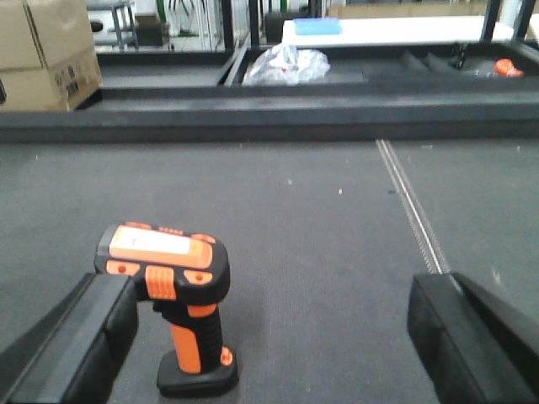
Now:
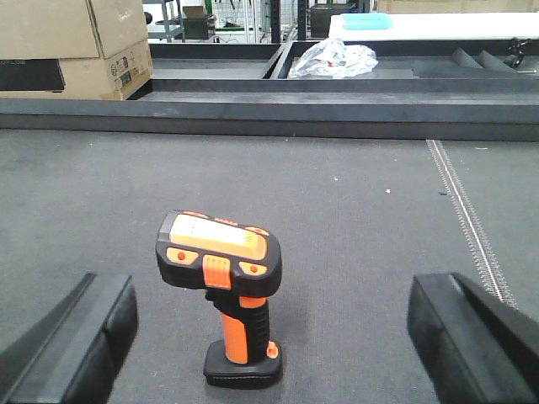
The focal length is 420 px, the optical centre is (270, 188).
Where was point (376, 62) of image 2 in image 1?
[328, 66]
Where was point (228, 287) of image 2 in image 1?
[173, 297]
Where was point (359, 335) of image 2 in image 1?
[313, 335]
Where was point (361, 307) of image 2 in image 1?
[316, 307]
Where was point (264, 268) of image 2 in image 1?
[210, 276]
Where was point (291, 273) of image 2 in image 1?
[247, 278]
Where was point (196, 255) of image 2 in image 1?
[138, 267]
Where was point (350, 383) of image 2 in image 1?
[305, 383]
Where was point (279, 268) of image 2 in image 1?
[226, 274]
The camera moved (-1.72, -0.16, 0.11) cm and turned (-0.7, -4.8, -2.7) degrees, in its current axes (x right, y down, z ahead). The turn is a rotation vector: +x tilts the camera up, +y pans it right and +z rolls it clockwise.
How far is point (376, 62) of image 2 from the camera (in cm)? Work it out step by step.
Same point in image 1: (328, 66)
Lens distortion: small
Without the rotation = (328, 66) rotated by (0.7, 4.8, 2.7) degrees = (371, 62)
Disparity in x = 371 - 376 = -5 px, too small to triangulate
Estimated depth: about 160.7 cm
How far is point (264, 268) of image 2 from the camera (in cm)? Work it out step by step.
Same point in image 1: (210, 276)
Lens distortion: small
Without the rotation = (210, 276) rotated by (0.7, 4.8, 2.7) degrees = (242, 268)
Disparity in x = 242 - 264 = -22 px
Pixels from centre = 242 - 270 = -28 px
Depth = (focal length * move right - pixels from centre * move ahead) / disparity = (420 * (-1.72) - (-28) * 0.11) / (-22) = (-722.4 - (-3.08)) / (-22) = -719.32 / (-22) = 32.7 cm
